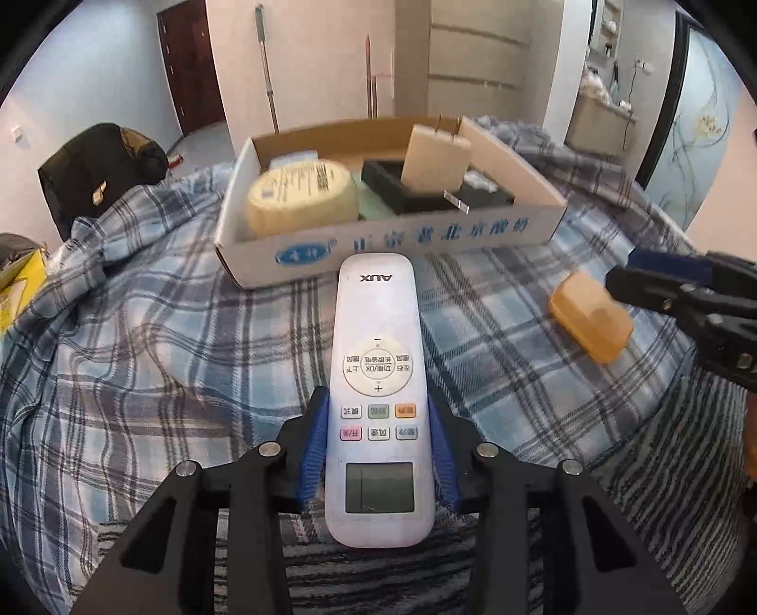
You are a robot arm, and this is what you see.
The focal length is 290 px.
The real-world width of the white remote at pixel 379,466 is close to 39 millimetres.
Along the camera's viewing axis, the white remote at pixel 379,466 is 97 millimetres out.
